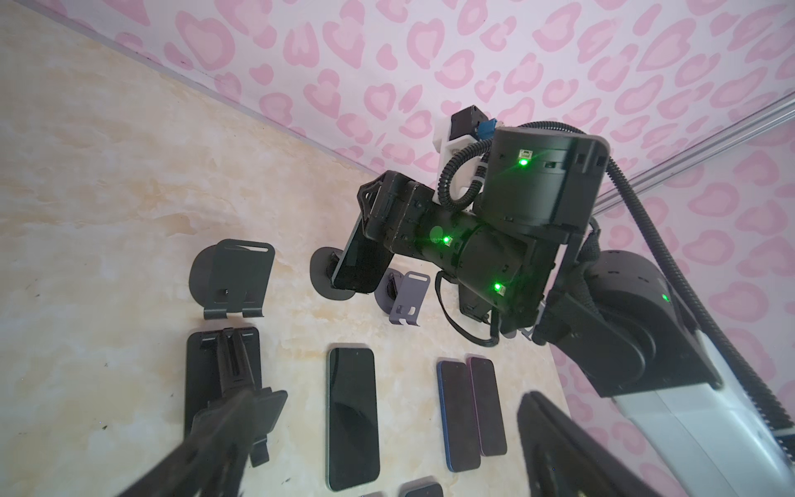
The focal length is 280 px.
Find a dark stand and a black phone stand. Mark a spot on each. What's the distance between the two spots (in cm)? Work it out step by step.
Dark stand: at (230, 270), depth ~ 29.0 cm
Black phone stand: at (225, 366), depth ~ 26.0 cm
Gap across the image ~ 8.3 cm
Depth gap = 29.0 - 26.0 = 3.0 cm
Distance = sqrt(gap across the image**2 + depth gap**2) = sqrt(8.3**2 + 3.0**2) = 8.8 cm
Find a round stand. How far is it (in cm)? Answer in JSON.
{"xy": [321, 257], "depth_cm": 43.2}
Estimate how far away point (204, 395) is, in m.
0.28
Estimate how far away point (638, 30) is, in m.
0.43
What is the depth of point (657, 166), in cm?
66.2
